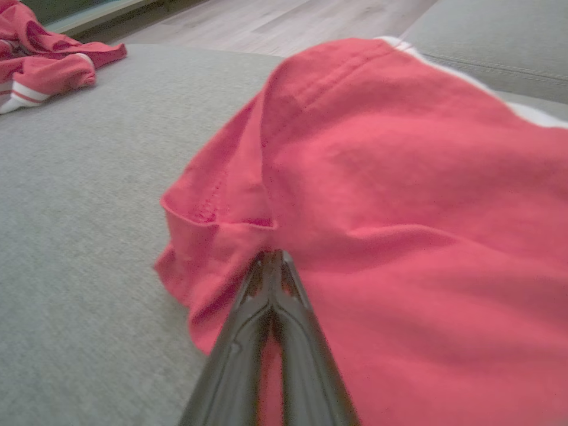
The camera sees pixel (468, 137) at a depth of 10 cm.
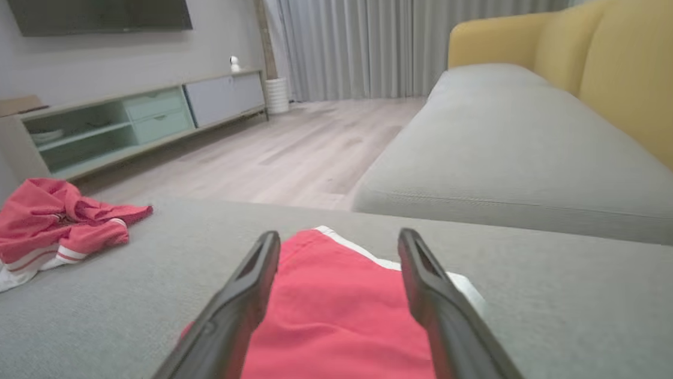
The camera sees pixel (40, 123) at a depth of 162 cm.
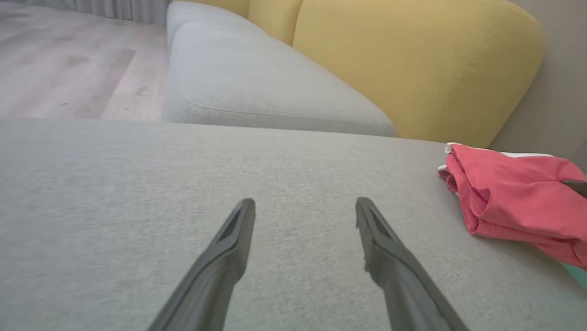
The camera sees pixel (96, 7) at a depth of 274 cm.
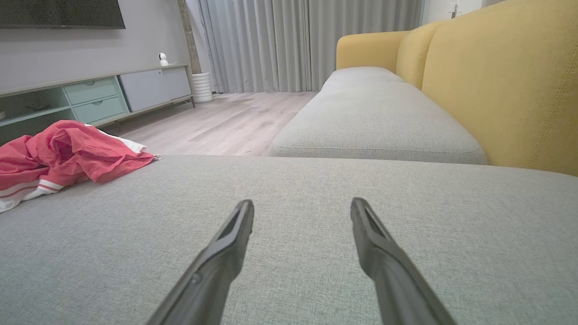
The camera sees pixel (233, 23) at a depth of 368 cm.
